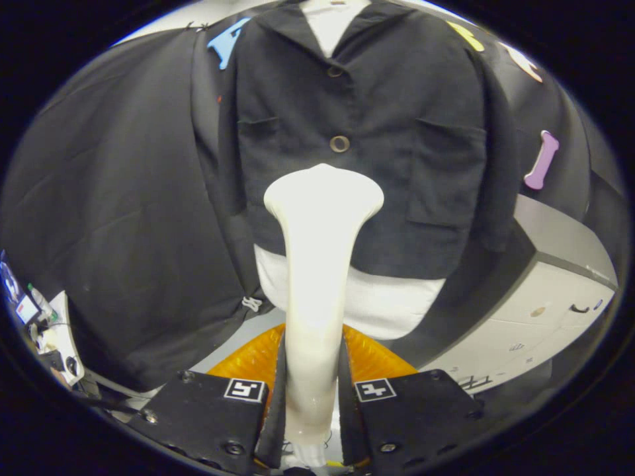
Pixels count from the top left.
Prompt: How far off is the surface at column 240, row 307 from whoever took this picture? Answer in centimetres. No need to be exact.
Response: 37

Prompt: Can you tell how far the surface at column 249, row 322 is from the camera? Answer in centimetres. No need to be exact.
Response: 35

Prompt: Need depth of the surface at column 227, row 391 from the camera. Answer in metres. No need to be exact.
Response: 0.05

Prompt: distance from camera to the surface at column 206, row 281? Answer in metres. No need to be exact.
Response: 0.36

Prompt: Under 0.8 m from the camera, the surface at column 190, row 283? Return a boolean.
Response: true

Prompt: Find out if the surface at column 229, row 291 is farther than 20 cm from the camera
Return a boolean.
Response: true

